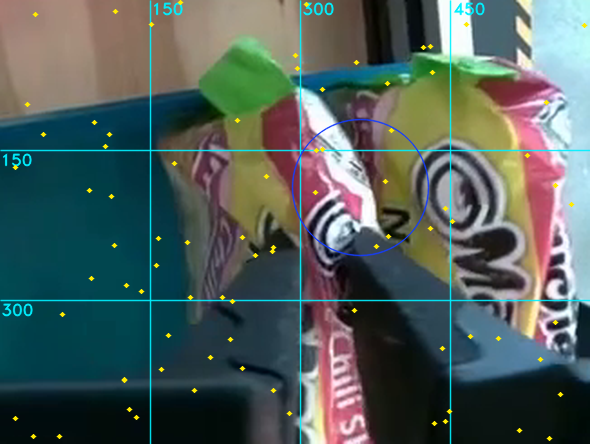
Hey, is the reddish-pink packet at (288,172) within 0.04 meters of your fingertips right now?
yes
